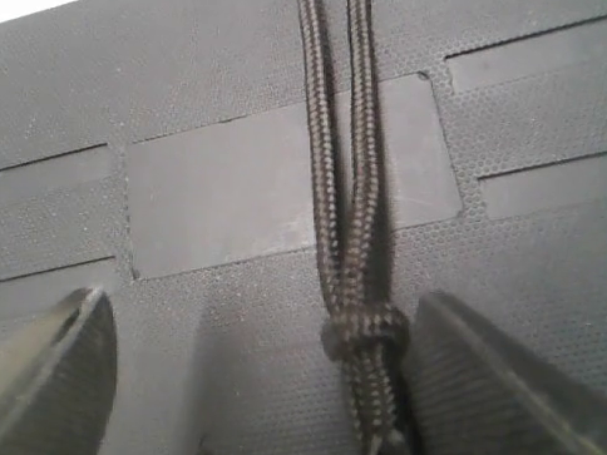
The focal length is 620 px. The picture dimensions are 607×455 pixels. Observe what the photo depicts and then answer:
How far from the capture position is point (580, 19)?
15.7 cm

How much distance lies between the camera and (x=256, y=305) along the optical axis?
0.512 feet

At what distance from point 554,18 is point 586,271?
0.210 ft

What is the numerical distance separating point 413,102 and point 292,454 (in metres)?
0.092

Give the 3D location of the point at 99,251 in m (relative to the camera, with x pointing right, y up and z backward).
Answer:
(-0.057, -0.007, -0.169)

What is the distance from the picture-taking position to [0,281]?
17.5cm

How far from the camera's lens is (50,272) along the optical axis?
17.1 centimetres

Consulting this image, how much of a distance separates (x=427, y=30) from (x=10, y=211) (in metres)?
0.129

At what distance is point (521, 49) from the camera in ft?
0.521

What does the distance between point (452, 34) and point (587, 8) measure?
0.106 ft

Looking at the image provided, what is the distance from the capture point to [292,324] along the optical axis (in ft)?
0.502

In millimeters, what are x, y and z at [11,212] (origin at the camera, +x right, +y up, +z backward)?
(-86, 4, -179)

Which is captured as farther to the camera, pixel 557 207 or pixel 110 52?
pixel 110 52

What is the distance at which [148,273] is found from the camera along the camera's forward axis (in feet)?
0.540

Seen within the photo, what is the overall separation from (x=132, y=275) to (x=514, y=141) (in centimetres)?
10.4

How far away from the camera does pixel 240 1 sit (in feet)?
0.582

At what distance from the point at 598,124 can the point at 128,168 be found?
0.122 m

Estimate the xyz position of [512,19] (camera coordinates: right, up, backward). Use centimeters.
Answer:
(5.4, 5.4, -16.1)

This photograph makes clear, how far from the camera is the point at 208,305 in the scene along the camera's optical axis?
6.26 inches
